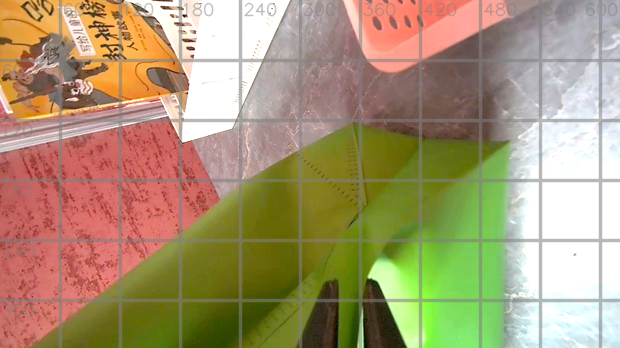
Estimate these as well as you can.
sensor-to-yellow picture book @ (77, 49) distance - 0.27 m
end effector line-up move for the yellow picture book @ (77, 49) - 0.30 m left, 0.06 m up
